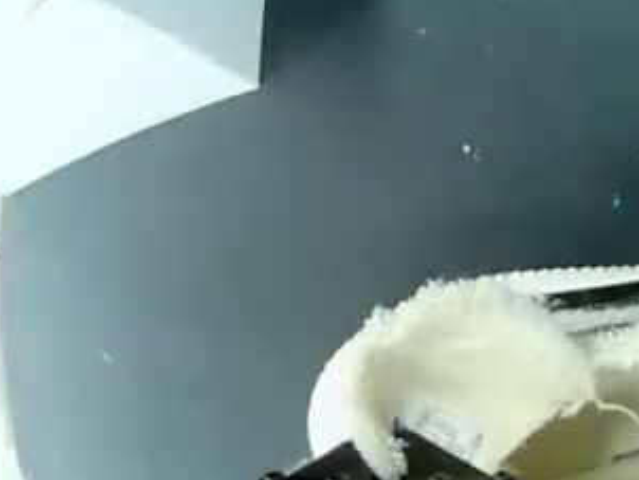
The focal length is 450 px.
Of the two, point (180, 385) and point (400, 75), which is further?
point (180, 385)

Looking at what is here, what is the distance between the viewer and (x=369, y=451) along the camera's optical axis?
95 millimetres

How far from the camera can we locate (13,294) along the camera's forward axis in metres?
0.41

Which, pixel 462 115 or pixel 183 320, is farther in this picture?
pixel 183 320

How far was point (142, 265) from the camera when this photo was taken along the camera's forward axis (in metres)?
0.30

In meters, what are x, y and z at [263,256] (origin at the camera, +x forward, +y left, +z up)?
(0.250, 0.031, -0.009)

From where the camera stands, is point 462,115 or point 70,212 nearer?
point 462,115

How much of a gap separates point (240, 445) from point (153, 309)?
4.26 inches

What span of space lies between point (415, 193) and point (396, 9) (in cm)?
10.9

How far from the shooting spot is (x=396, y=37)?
225 millimetres

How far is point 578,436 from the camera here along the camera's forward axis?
0.13 meters

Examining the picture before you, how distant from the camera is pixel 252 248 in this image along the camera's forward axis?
0.833ft

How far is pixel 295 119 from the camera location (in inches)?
9.80

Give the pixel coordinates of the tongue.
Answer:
(470, 371)

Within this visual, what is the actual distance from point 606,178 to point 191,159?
24.2 cm

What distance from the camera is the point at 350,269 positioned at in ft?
0.74

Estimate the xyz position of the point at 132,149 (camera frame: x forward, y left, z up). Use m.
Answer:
(0.316, 0.144, 0.070)

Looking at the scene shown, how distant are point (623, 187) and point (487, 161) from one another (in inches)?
2.57
